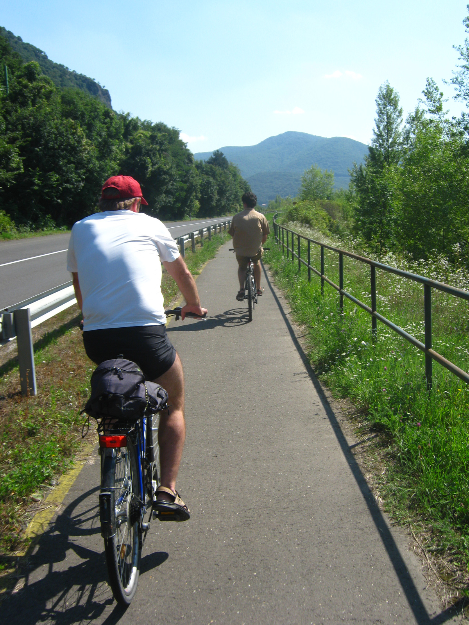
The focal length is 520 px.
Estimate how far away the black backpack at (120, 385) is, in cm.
229.9
